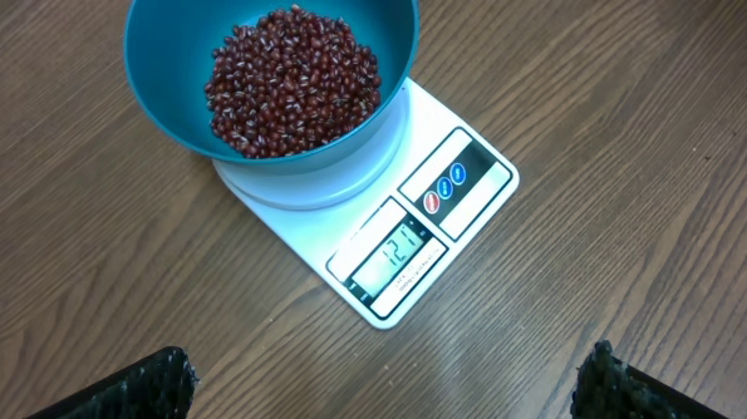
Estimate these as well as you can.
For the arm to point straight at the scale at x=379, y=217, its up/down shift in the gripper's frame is 4.6 centimetres down.
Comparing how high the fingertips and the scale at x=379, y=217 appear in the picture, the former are lower.
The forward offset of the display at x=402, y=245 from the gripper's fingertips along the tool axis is 17.5 centimetres.
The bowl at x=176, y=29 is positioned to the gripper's left.
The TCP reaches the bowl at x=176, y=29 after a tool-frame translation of 13.8 centimetres left, 7.2 centimetres up and 21.8 centimetres forward.
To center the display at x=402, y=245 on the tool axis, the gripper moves 0.8 centimetres right and 6.2 centimetres down.
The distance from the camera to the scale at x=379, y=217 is 28.2 centimetres.
